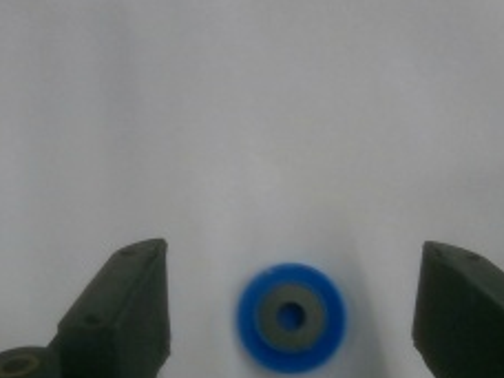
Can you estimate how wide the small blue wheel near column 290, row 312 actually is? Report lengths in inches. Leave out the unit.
1.1
